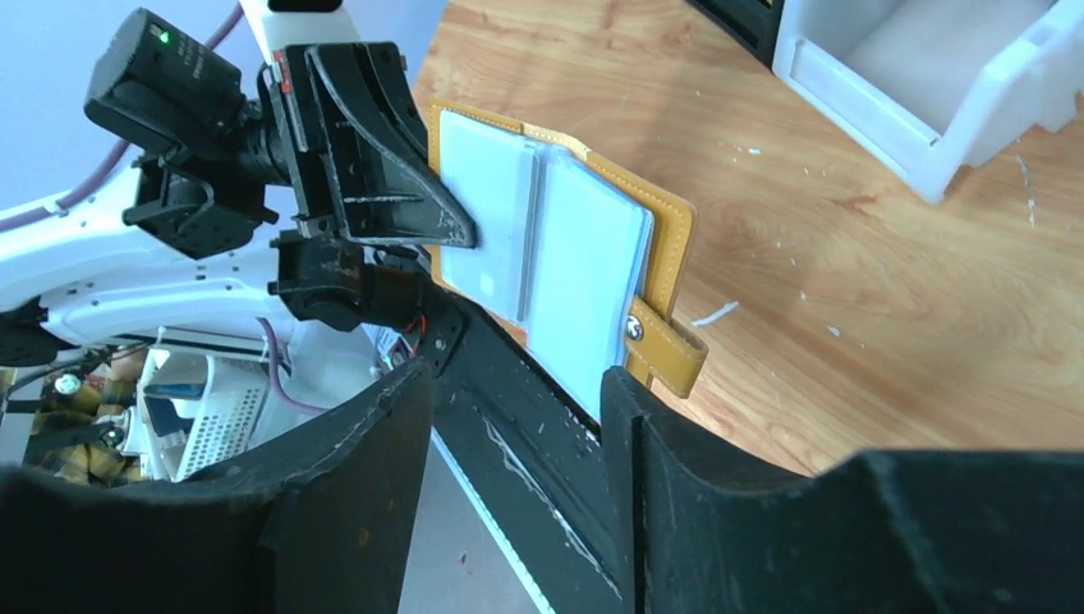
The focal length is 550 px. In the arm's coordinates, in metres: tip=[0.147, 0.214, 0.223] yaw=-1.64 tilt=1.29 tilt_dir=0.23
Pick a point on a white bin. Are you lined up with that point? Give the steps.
White bin: at (935, 76)
Spot straight below the gripper: (808, 416)
Error right in the image ≈ 0.087 m
Error up in the image ≈ 0.164 m
Image right, in the arm's axes = (cos(yaw), sin(yaw)) = (cos(-1.64), sin(-1.64)) = (-0.069, -0.998)
Image up, in the arm's axes = (-sin(yaw), cos(yaw)) = (0.998, -0.069)
Move = error right * image right + error up * image up = 0.087 * (-0.069, -0.998) + 0.164 * (0.998, -0.069) = (0.158, -0.098) m
Goal = tip + move = (0.147, 0.214) + (0.158, -0.098) = (0.305, 0.116) m
Distance to move = sqrt(0.158^2 + (-0.098)^2) = 0.186 m
Lined up (within 0.02 m)? 0.186 >= 0.02, so no
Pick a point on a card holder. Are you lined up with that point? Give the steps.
Card holder: at (667, 351)
Spot straight below the gripper: (808, 416)
Error right in the image ≈ 0.011 m (measured in the arm's xy plane; from this camera angle, the point appears left of the landing spot)
Error up in the image ≈ 0.012 m
Image right, in the arm's axes = (cos(yaw), sin(yaw)) = (cos(-1.64), sin(-1.64)) = (-0.069, -0.998)
Image up, in the arm's axes = (-sin(yaw), cos(yaw)) = (0.998, -0.069)
Move = error right * image right + error up * image up = 0.011 * (-0.069, -0.998) + 0.012 * (0.998, -0.069) = (0.011, -0.012) m
Goal = tip + move = (0.147, 0.214) + (0.011, -0.012) = (0.158, 0.202) m
Distance to move = sqrt(0.011^2 + (-0.012)^2) = 0.016 m
Lined up (within 0.02 m)? 0.016 < 0.02, so yes
